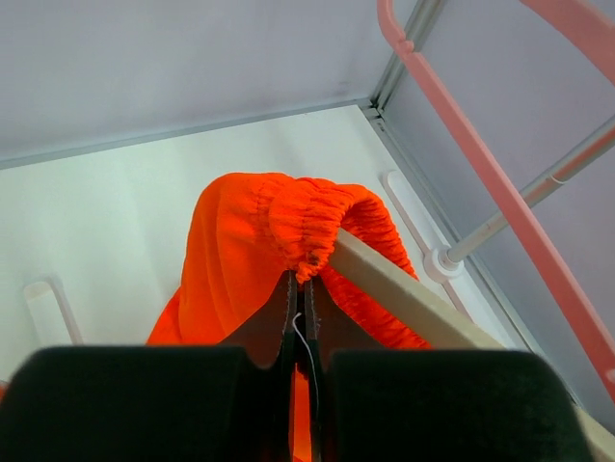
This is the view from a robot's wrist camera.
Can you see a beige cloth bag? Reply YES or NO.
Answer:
NO
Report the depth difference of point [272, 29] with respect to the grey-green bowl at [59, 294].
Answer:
no grey-green bowl in this image
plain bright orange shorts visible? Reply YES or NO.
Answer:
YES
